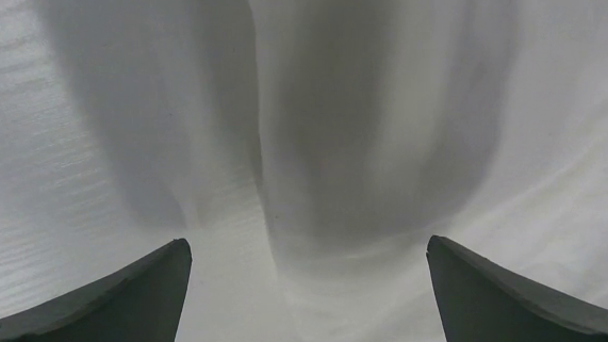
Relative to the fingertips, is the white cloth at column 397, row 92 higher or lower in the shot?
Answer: Higher
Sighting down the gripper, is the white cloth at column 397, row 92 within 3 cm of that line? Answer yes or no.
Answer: No
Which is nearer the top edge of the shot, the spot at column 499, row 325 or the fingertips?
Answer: The fingertips
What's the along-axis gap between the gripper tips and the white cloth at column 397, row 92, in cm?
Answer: 2.8 cm
